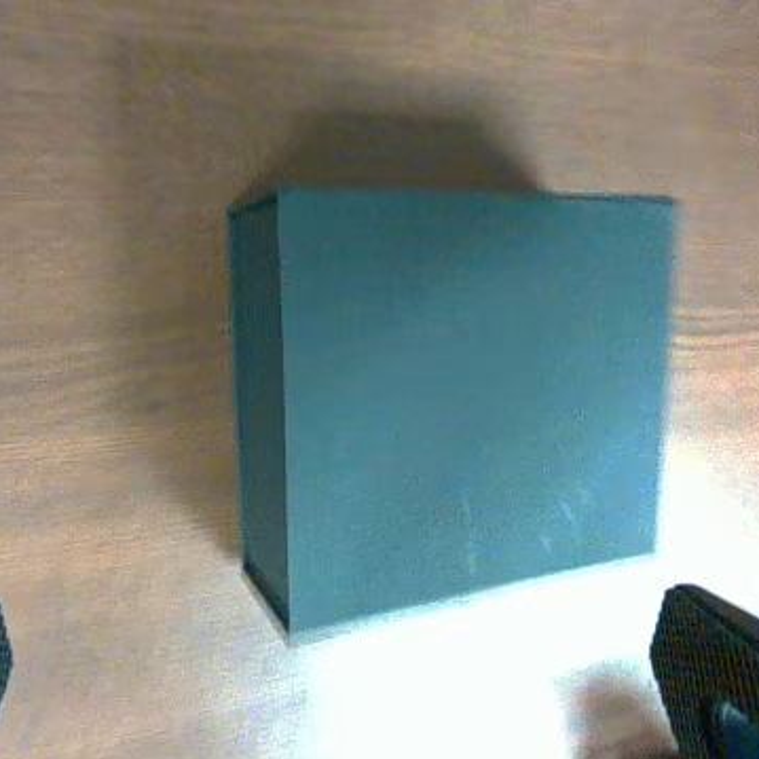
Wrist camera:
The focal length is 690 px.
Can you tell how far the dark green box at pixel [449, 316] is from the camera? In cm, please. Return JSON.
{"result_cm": 29.1}
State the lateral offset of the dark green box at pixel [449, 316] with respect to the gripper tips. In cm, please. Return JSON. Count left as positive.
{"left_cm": -4.8}
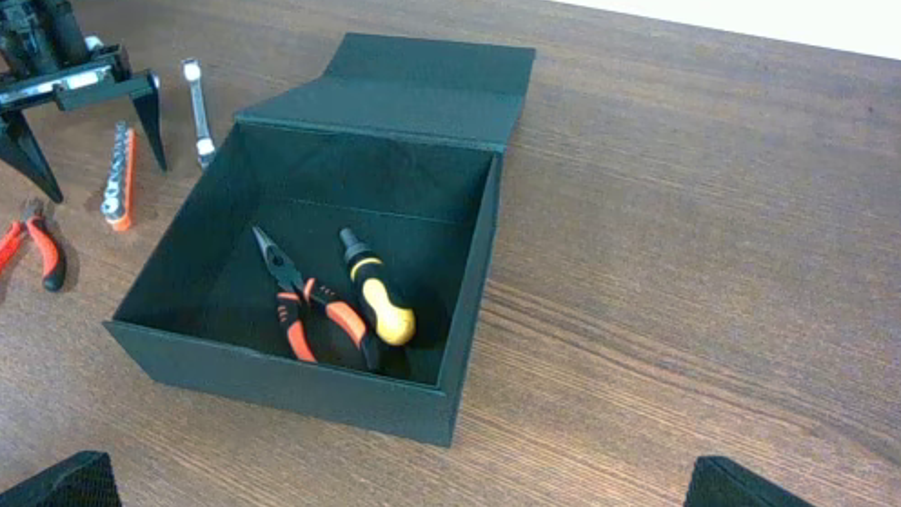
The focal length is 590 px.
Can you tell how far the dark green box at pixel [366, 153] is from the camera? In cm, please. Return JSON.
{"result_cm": 42.9}
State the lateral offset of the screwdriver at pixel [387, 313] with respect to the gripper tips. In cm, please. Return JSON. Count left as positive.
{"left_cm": 1.0}
